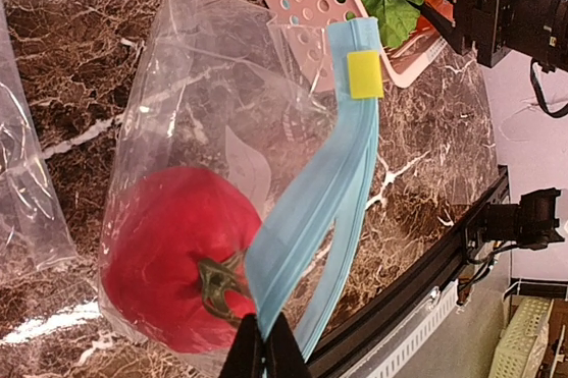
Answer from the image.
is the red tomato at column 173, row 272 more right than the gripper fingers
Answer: no
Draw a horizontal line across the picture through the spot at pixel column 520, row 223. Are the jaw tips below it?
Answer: yes
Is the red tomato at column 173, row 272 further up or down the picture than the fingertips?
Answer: up
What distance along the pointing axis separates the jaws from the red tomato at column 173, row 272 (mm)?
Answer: 28 millimeters
